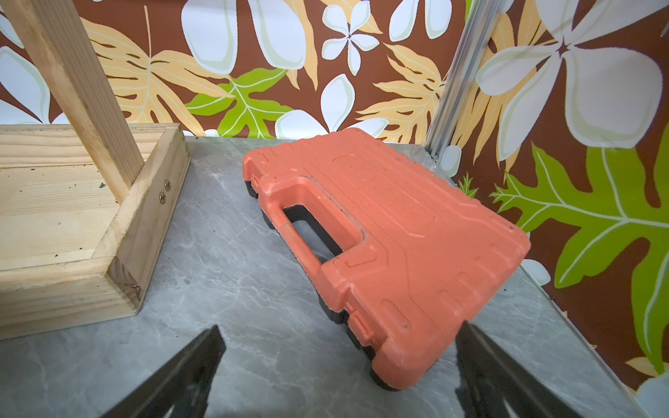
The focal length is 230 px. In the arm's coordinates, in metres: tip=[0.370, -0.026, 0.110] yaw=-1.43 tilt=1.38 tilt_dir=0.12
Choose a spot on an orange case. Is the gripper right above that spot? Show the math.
Orange case: pixel (398, 235)
Where the gripper would land: (327, 417)
Offset right in the image ≈ 0.054 m
Offset up in the image ≈ 0.102 m
Image right, in the arm's axes = (cos(yaw), sin(yaw)) = (cos(-1.43), sin(-1.43)) = (0.140, -0.990)
Image up, in the arm's axes = (-sin(yaw), cos(yaw)) = (0.990, 0.140)
Move = offset right × image right + offset up × image up = 0.054 × (0.140, -0.990) + 0.102 × (0.990, 0.140) = (0.109, -0.039) m
Target = tip + move = (0.370, -0.026) + (0.109, -0.039) = (0.479, -0.065) m
Length of the move = √(0.109² + (-0.039)²) = 0.116 m
Lined up (within 0.02 m)? 0.116 ≥ 0.02, so no
